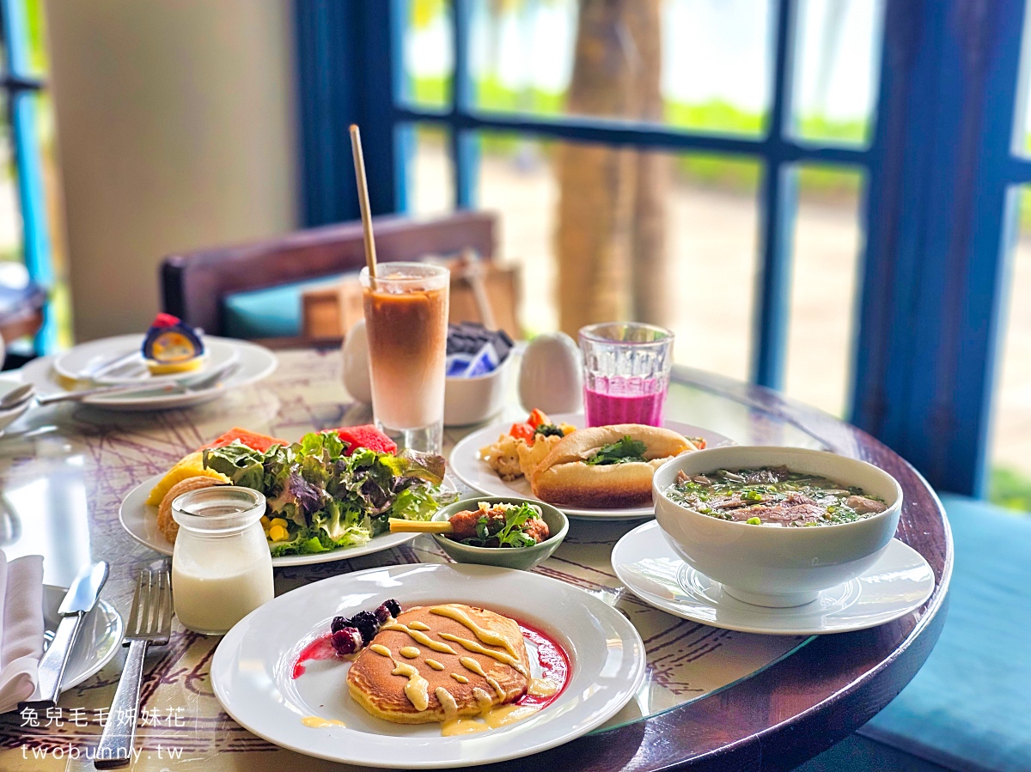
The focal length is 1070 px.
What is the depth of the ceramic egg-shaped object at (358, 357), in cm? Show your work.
Edge pixels: (358, 320), (364, 404)
Actual size ≈ 12.6 cm
Size in the image = sqrt((364 - 358)^2 + (404 - 320)^2) = 84 px
Distance from the camera = focal length * actual size / size in the image = 1070 * 12.6 / 84 = 160.5 cm
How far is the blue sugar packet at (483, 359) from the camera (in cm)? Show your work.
Edge pixels: (493, 343), (464, 378)
Actual size ≈ 6.7 cm
Size in the image = sqrt((493 - 464)^2 + (378 - 343)^2) = 45 px
Distance from the camera = focal length * actual size / size in the image = 1070 * 6.7 / 45 = 159.3 cm
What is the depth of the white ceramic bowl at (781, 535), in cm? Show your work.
Edge pixels: (654, 508), (900, 516)
Actual size ≈ 21.6 cm
Size in the image = sqrt((900 - 654)^2 + (516 - 508)^2) = 246 px
Distance from the camera = focal length * actual size / size in the image = 1070 * 21.6 / 246 = 94.0 cm
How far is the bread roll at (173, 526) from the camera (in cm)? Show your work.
Edge pixels: (215, 477), (163, 535)
Actual size ≈ 8.1 cm
Size in the image = sqrt((215 - 163)^2 + (535 - 477)^2) = 78 px
Distance from the camera = focal length * actual size / size in the image = 1070 * 8.1 / 78 = 111.1 cm
